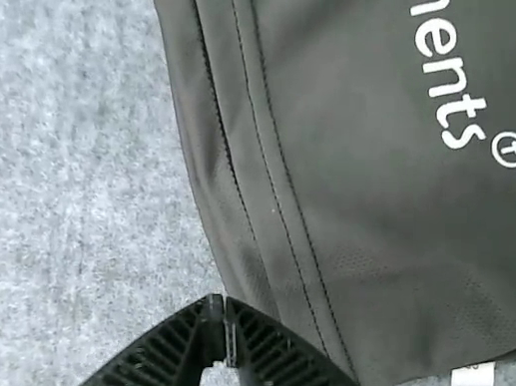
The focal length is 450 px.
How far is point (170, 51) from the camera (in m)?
0.155
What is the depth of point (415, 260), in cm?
15.4
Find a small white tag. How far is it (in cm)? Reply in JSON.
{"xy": [475, 375], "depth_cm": 15.4}
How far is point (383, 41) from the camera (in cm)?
14.7
